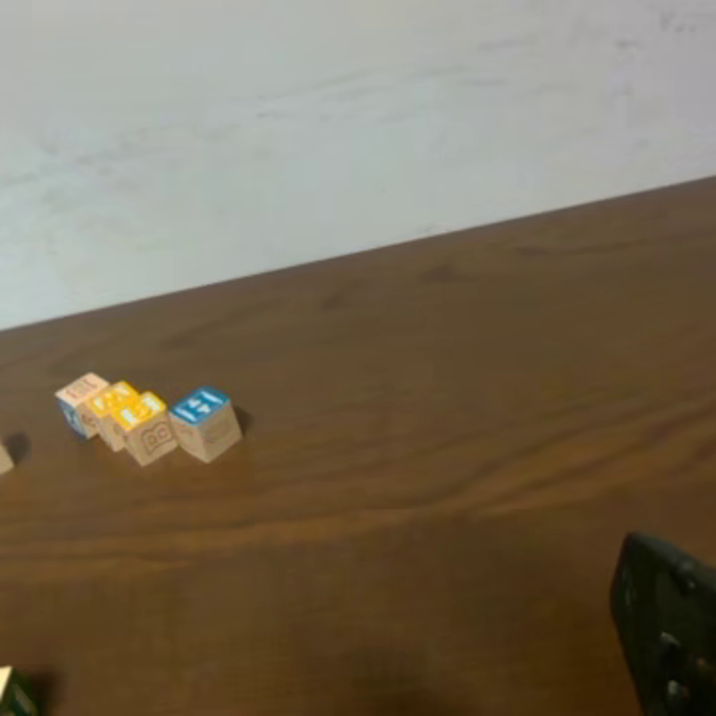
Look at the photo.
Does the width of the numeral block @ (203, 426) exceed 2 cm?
yes
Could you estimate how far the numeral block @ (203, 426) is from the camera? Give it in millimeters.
380
